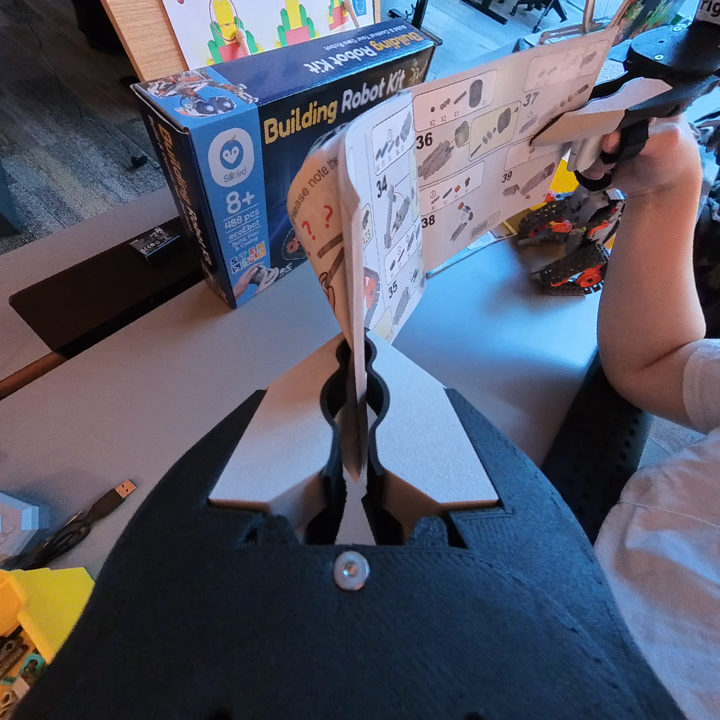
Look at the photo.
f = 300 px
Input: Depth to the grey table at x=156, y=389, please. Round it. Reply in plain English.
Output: The grey table at x=156, y=389 appears at a camera distance of 34 centimeters.
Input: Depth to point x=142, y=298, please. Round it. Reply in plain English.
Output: Point x=142, y=298 appears at a camera distance of 38 centimeters.
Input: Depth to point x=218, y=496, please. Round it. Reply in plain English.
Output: Point x=218, y=496 appears at a camera distance of 7 centimeters.
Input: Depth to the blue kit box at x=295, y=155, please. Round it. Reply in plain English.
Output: The blue kit box at x=295, y=155 appears at a camera distance of 29 centimeters.
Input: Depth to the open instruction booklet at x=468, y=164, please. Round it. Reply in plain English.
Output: The open instruction booklet at x=468, y=164 appears at a camera distance of 24 centimeters.
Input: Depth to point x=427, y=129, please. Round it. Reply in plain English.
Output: Point x=427, y=129 appears at a camera distance of 21 centimeters.
